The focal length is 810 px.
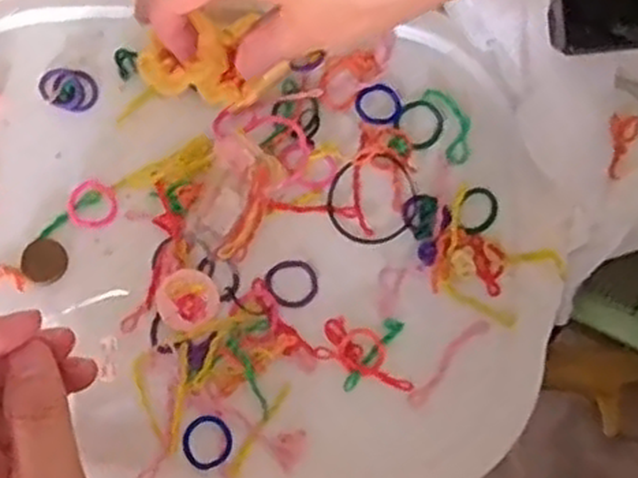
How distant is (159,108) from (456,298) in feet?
0.544

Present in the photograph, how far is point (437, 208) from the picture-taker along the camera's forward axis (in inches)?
14.98

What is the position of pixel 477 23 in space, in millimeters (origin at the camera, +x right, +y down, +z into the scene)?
(69, -95, 371)

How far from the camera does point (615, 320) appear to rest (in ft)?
1.282

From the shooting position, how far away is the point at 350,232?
378 mm

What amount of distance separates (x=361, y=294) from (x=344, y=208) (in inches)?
1.61

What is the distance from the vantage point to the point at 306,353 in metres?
0.360

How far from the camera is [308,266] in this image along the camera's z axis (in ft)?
1.221

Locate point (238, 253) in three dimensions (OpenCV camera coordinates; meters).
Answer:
(-0.037, 0.007, 0.367)

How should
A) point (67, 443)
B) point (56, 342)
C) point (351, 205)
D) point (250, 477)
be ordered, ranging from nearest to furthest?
point (67, 443)
point (56, 342)
point (250, 477)
point (351, 205)

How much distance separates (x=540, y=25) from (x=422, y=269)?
0.115 m

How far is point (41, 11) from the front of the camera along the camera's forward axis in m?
0.397

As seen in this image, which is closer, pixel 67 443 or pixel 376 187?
pixel 67 443

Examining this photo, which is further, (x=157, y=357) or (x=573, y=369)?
(x=573, y=369)

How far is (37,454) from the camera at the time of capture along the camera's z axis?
253 millimetres

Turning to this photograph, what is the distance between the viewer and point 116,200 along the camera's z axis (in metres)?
0.374

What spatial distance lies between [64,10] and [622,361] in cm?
31.5

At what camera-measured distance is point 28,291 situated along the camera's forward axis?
35.5 cm

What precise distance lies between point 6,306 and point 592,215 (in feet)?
0.870

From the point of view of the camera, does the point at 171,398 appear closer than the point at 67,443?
No

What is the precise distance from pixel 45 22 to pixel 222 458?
0.227 metres

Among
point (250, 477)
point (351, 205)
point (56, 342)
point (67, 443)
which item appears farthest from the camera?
point (351, 205)

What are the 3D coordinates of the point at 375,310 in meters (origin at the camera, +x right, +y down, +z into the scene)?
(0.025, 0.033, 0.372)
